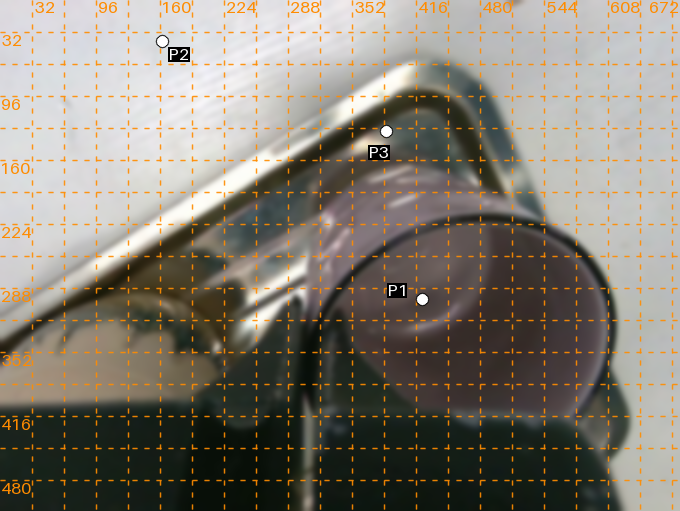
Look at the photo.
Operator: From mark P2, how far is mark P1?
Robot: roughly 15.8 centimetres
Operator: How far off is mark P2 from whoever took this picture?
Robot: roughly 19.8 centimetres
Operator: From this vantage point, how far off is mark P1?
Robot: roughly 20.7 centimetres
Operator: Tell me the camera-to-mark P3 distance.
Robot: roughly 21.5 centimetres
